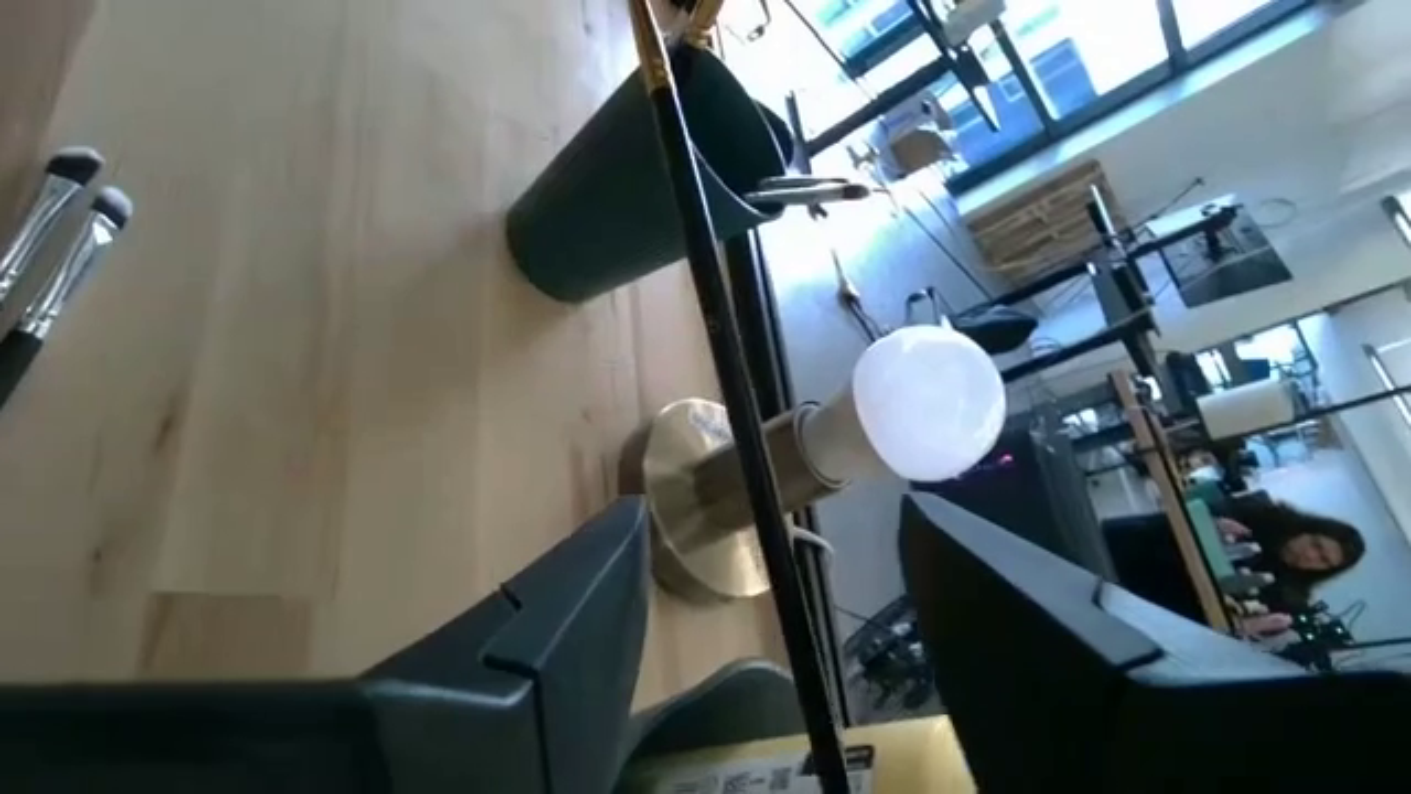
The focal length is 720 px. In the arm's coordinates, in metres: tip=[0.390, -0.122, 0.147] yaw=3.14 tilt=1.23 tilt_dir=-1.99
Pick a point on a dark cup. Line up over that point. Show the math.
Dark cup: pixel (596, 223)
Spot straight below the gripper: (323, 706)
Error right in the picture ≈ 0.021 m
Error up in the picture ≈ 0.179 m
Picture right, in the arm's axes = (cos(yaw), sin(yaw)) = (cos(3.14), sin(3.14)) = (-1.000, 0.002)
Picture up, in the arm's axes = (-sin(yaw), cos(yaw)) = (-0.002, -1.000)
Move = error right × picture right + error up × picture up = 0.021 × (-1.000, 0.002) + 0.179 × (-0.002, -1.000) = (-0.021, -0.179) m
Goal = tip + move = (0.390, -0.122) + (-0.021, -0.179) = (0.369, -0.301) m
Distance to move = √((-0.021)² + (-0.179)²) = 0.180 m
Lined up before the move (within 0.02 m)? 0.180 ≥ 0.02, so no
